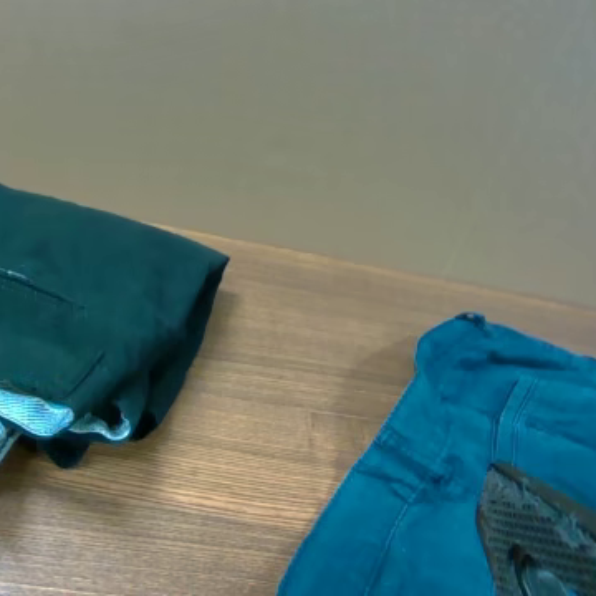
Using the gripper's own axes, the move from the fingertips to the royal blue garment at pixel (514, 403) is 21.8 centimeters to the right, 17.4 centimeters down and 25.4 centimeters forward.
